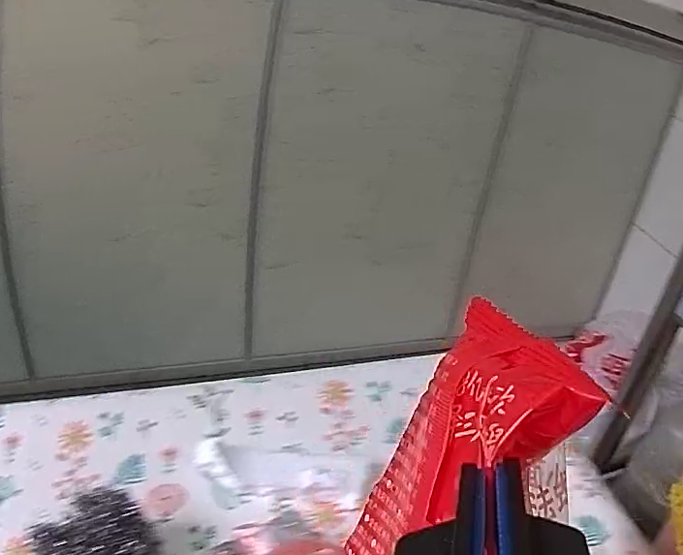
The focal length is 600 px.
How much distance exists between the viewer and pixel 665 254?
3.544ft

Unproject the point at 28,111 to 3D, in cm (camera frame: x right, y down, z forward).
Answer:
(-44.4, -22.9, 72.7)

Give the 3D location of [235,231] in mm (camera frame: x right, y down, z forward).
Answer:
(-166, -73, 926)

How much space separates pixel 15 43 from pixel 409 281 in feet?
2.542

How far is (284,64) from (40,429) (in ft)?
2.023

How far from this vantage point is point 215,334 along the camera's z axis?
1019 millimetres

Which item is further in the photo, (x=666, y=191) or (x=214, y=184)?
(x=666, y=191)

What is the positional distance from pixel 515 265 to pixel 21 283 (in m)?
0.897

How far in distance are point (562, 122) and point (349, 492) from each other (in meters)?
0.852

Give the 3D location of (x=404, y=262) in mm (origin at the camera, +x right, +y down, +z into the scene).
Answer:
(111, -25, 1053)

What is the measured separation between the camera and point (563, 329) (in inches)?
50.58

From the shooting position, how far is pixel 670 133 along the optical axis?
1.041m

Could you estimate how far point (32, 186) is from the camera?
2.568 ft

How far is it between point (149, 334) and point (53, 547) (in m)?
0.757

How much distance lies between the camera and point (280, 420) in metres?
0.374

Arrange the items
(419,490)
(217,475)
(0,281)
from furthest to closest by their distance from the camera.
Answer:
(0,281) > (217,475) > (419,490)

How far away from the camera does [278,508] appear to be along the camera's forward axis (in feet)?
1.053

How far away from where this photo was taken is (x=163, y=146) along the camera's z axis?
81.9 cm

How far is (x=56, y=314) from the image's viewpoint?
89.7cm

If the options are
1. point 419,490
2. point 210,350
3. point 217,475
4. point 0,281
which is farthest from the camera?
point 210,350

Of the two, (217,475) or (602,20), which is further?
(602,20)

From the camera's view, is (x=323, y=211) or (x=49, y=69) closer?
(x=49, y=69)

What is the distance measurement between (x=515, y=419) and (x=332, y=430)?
26.6cm
